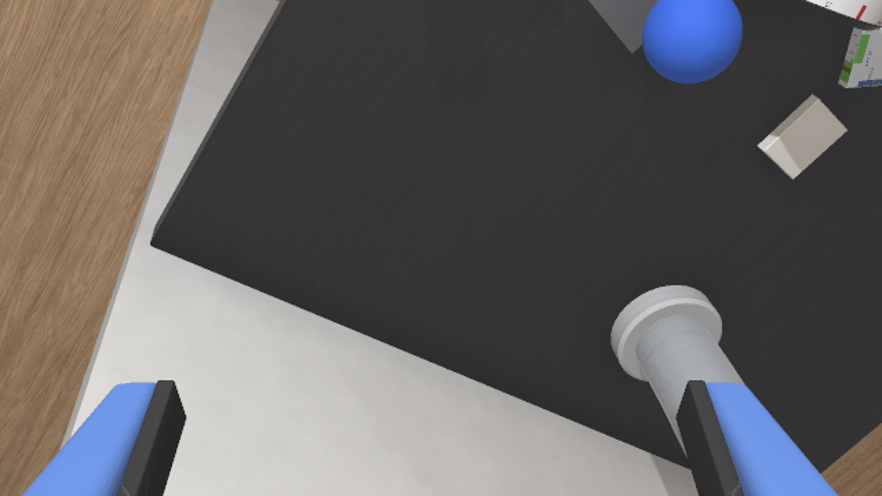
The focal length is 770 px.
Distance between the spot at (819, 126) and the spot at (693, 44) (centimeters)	16.3 centimetres
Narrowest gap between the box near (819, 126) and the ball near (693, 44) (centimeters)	9.8 centimetres
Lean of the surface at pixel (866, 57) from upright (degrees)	90°
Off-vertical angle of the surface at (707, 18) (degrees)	53°
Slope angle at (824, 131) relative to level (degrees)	0°
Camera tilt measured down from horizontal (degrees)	56°
